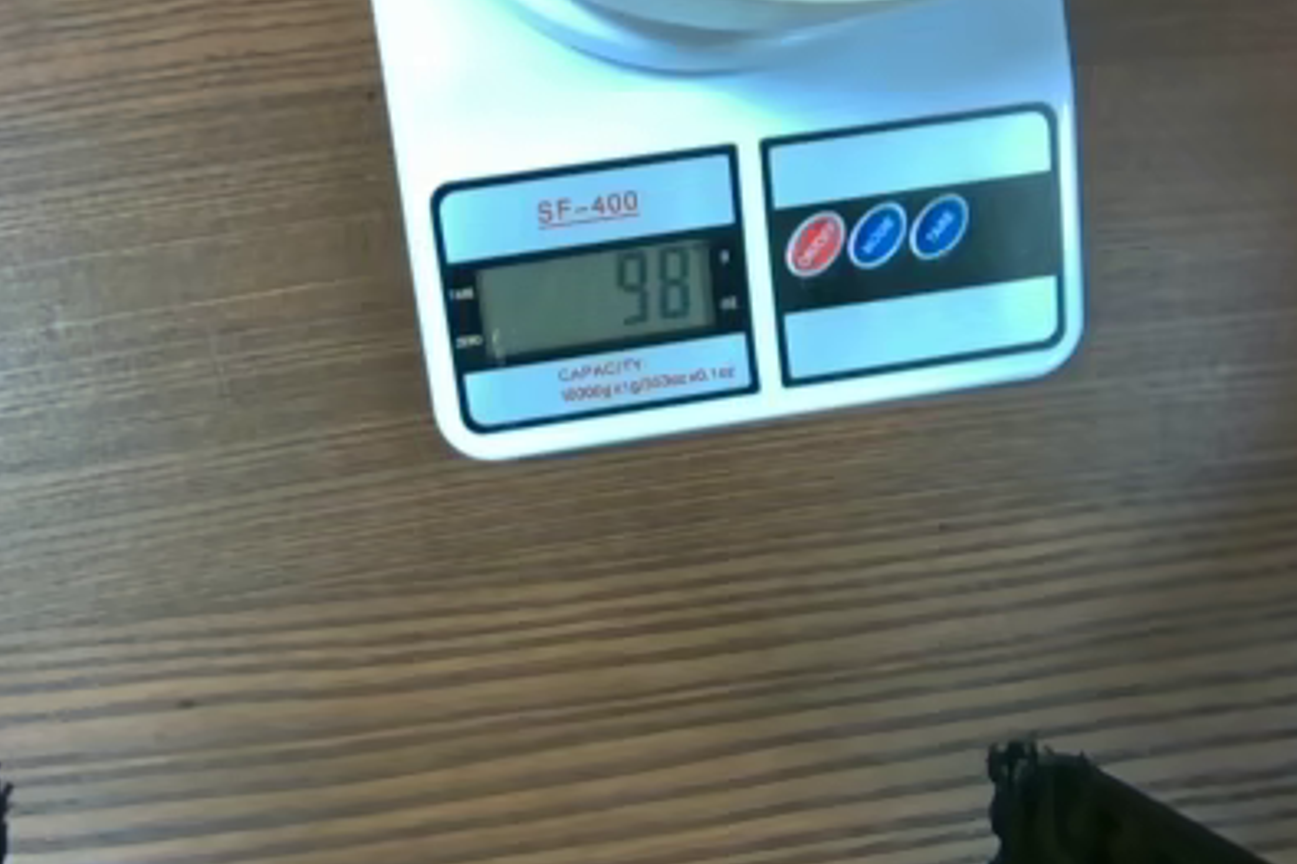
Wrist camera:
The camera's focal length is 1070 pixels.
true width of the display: 0.020 m.
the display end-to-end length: 0.051 m.
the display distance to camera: 0.238 m.
